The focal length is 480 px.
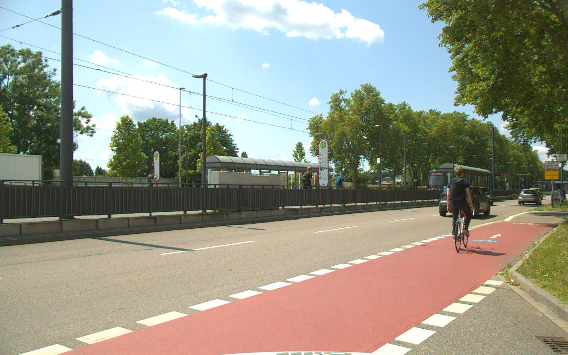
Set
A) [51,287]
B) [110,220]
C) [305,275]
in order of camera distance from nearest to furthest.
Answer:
[51,287], [305,275], [110,220]

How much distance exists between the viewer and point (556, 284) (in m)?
6.66

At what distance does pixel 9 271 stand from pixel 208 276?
3241mm

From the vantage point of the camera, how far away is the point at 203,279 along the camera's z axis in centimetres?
736

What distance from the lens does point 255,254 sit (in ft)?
31.8

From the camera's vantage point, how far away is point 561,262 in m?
8.53

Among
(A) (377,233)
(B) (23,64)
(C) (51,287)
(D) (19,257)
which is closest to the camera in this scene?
(C) (51,287)

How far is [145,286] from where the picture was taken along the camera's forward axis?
6.66 meters

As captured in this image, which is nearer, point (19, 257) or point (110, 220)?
point (19, 257)

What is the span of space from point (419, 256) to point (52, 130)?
5441cm

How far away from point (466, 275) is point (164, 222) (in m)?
9.44

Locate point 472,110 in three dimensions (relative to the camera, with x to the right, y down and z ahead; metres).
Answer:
(10.48, -3.47, 27.18)

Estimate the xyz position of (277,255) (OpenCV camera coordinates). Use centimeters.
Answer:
(-24, 156, 970)

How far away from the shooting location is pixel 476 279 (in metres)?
7.70

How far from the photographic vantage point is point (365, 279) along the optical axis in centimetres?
751

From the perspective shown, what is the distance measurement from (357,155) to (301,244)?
6772 centimetres

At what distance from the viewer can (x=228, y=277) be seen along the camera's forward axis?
753 cm

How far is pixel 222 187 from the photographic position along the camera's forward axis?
1710 centimetres

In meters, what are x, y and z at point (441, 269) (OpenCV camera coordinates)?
(2.73, 1.61, 8.55)

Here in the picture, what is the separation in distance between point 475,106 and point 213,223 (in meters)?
18.6

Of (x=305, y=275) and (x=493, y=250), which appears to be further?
(x=493, y=250)

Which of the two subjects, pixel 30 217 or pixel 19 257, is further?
pixel 30 217

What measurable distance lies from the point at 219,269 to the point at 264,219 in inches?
384
